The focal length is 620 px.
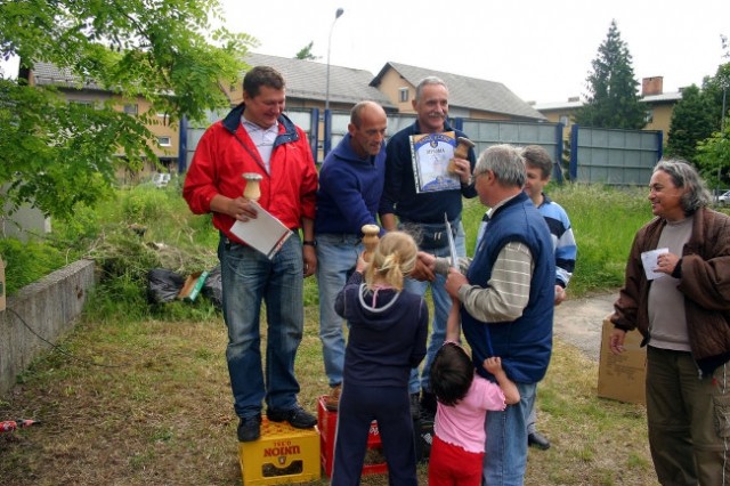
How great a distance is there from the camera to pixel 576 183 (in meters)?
15.6

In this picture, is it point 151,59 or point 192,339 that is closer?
point 151,59

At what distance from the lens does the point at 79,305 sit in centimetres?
671

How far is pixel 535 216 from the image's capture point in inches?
106

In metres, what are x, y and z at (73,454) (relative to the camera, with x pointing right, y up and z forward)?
(-1.82, -1.32, 3.88)

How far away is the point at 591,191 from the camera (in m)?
14.3

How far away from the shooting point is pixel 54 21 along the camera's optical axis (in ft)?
14.4

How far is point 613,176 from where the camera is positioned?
720 inches

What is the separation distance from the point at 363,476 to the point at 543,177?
216 cm

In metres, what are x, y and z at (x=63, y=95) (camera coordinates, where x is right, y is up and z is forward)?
(-2.31, 1.13, 4.75)

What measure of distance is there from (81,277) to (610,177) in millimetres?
15563

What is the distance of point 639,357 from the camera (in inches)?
198

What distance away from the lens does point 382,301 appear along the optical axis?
2.81 meters

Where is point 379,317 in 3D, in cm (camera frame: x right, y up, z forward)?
(6, -34, 281)

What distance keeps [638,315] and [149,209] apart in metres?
8.60

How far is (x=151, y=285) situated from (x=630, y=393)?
5.22 meters

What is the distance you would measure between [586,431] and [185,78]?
3.80 metres

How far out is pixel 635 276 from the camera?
3482 millimetres

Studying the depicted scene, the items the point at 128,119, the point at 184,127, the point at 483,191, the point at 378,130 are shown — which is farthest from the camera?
the point at 184,127

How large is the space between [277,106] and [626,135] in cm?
1724

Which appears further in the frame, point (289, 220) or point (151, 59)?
point (151, 59)

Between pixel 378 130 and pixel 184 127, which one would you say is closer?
pixel 378 130

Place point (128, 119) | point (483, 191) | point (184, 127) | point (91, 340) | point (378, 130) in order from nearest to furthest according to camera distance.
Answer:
point (483, 191)
point (378, 130)
point (128, 119)
point (91, 340)
point (184, 127)
